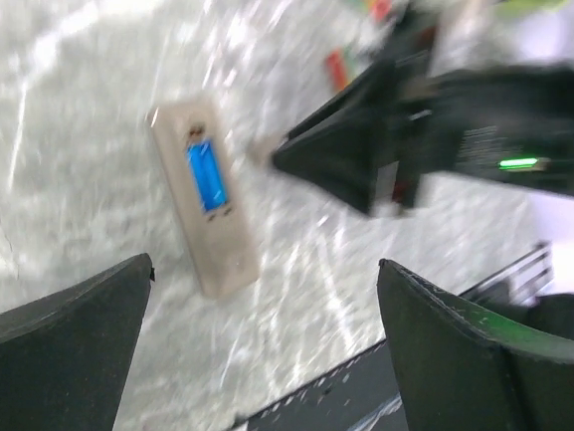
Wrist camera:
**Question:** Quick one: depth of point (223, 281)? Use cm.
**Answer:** 26.2 centimetres

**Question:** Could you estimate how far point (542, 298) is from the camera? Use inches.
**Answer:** 18.6 inches

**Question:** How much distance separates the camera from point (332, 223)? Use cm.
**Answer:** 35.8 centimetres

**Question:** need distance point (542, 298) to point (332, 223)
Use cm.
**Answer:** 30.7 centimetres

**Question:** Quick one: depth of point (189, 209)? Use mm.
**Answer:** 247 millimetres

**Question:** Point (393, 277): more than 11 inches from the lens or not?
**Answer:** no

